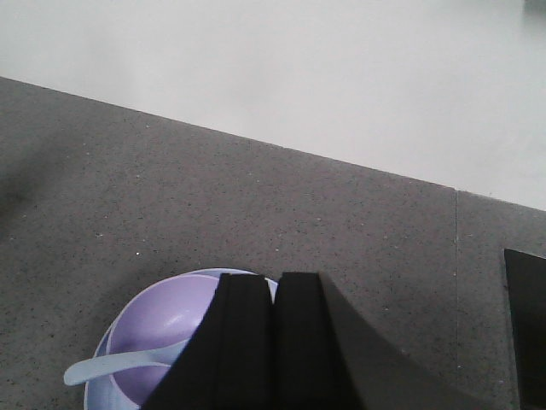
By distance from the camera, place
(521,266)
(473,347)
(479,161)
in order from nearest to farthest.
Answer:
(473,347) → (521,266) → (479,161)

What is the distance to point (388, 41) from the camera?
0.538 meters

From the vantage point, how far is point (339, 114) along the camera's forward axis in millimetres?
625

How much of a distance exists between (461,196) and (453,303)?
200 millimetres

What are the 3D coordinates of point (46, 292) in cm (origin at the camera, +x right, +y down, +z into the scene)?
(-24.6, 11.1, 46.3)

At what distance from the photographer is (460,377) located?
0.424 meters

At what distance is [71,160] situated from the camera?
635mm

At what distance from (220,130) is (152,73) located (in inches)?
5.56

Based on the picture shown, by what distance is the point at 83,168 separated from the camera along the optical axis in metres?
0.622

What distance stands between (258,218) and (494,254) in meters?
0.309

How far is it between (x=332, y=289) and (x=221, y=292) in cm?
2.7

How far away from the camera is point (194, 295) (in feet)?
1.397

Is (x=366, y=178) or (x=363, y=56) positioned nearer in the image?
(x=363, y=56)

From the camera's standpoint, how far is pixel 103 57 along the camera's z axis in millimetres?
699

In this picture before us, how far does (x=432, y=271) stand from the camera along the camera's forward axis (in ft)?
1.712

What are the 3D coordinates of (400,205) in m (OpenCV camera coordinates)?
(0.183, 0.021, 0.606)

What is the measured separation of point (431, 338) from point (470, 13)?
0.370m

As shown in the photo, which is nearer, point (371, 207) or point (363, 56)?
point (363, 56)

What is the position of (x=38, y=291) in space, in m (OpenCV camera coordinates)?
(-0.255, 0.110, 0.463)

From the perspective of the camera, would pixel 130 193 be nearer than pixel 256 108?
Yes

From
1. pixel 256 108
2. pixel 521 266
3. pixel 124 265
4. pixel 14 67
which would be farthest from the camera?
pixel 14 67

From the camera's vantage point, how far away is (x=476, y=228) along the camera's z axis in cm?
58.3

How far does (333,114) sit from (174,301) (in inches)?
14.07
